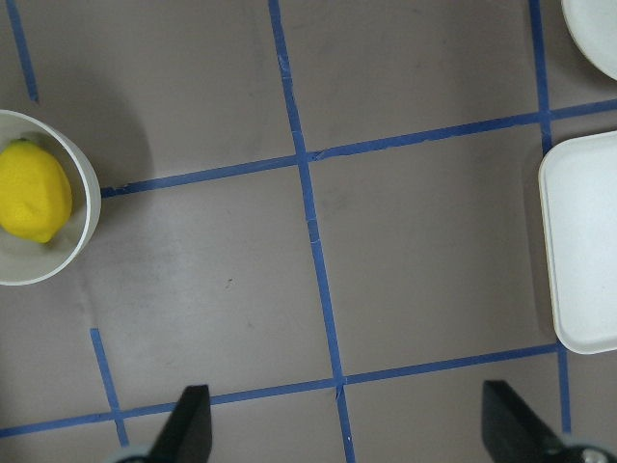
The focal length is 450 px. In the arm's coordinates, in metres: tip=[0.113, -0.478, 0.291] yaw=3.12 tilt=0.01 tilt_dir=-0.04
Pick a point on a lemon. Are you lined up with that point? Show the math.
Lemon: pixel (35, 188)
Going straight down, the gripper lands at: (326, 255)
Offset right in the picture ≈ -0.256 m
Offset up in the picture ≈ 0.075 m
Picture right, in the arm's axes = (cos(yaw), sin(yaw)) = (cos(3.12), sin(3.12)) = (-1.000, 0.022)
Picture up, in the arm's axes = (-sin(yaw), cos(yaw)) = (-0.022, -1.000)
Move = offset right × picture right + offset up × picture up = -0.256 × (-1.000, 0.022) + 0.075 × (-0.022, -1.000) = (0.254, -0.081) m
New position = tip + move = (0.113, -0.478) + (0.254, -0.081) = (0.367, -0.559) m
Length of the move = √(0.254² + (-0.081)²) = 0.267 m
Lined up (within 0.02 m)? 0.267 ≥ 0.02, so no
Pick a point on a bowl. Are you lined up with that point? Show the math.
Bowl: pixel (29, 262)
Going straight down, the gripper lands at: (326, 255)
Offset right in the picture ≈ -0.280 m
Offset up in the picture ≈ 0.006 m
Picture right, in the arm's axes = (cos(yaw), sin(yaw)) = (cos(3.12), sin(3.12)) = (-1.000, 0.022)
Picture up, in the arm's axes = (-sin(yaw), cos(yaw)) = (-0.022, -1.000)
Move = offset right × picture right + offset up × picture up = -0.280 × (-1.000, 0.022) + 0.006 × (-0.022, -1.000) = (0.280, -0.012) m
New position = tip + move = (0.113, -0.478) + (0.280, -0.012) = (0.393, -0.490) m
Length of the move = √(0.280² + (-0.012)²) = 0.280 m
Lined up (within 0.02 m)? 0.280 ≥ 0.02, so no
